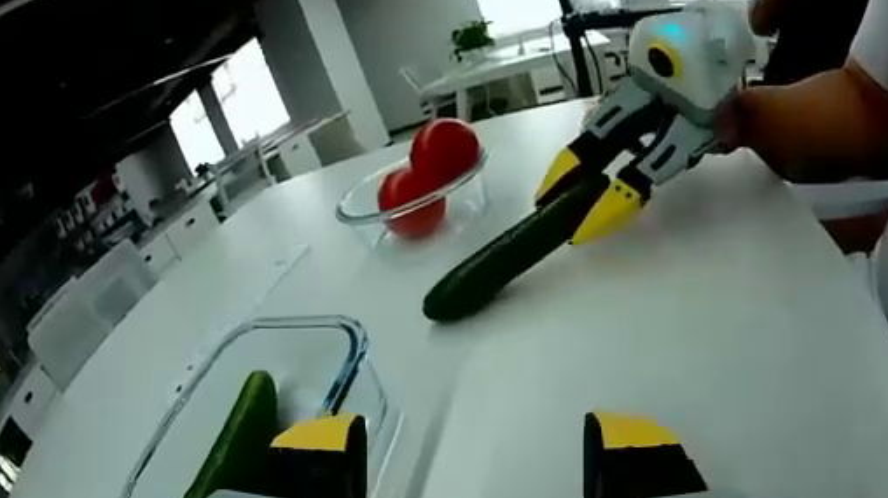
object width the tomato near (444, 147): 0.065 meters
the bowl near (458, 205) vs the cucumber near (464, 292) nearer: the cucumber
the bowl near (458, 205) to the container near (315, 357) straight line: 0.228 meters
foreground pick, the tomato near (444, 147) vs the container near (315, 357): the container
